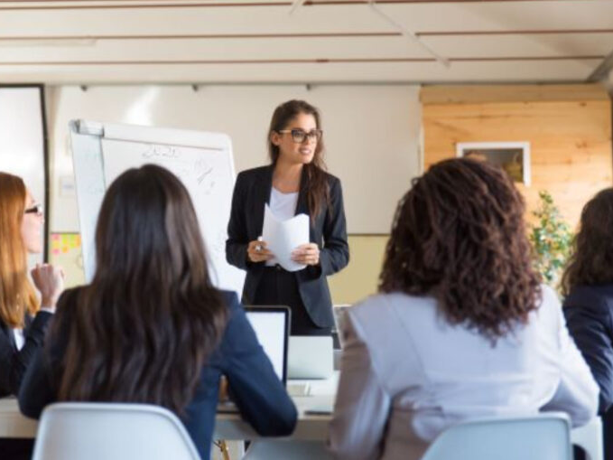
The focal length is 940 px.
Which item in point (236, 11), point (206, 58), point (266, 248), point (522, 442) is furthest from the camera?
point (206, 58)

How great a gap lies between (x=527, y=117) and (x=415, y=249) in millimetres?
5297

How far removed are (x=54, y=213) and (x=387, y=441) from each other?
6165 mm

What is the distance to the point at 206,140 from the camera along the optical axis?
430cm

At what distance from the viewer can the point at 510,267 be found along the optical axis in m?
1.70

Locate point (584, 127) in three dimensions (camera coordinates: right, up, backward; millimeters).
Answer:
(1960, 719, -6663)

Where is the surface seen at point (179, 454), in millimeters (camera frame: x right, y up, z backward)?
(-223, -392, -1656)

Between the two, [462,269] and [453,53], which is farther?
[453,53]

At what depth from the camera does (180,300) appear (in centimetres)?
174

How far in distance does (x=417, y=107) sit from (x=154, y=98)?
205cm

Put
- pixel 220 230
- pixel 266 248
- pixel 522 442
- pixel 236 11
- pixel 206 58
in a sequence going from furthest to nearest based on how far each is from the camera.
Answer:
pixel 206 58, pixel 236 11, pixel 220 230, pixel 266 248, pixel 522 442

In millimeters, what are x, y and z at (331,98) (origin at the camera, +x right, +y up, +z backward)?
(196, 1022, -7325)

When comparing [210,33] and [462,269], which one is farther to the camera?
[210,33]

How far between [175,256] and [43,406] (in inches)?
16.2

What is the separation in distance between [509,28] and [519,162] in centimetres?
118

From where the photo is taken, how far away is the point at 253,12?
18.2 ft

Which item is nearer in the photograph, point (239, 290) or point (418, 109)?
point (239, 290)

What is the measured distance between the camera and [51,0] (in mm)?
5389

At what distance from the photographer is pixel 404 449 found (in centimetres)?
167

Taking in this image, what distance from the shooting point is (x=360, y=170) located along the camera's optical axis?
288 inches

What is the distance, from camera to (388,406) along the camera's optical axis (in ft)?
5.46

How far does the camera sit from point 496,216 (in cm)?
169

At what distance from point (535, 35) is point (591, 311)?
414 centimetres
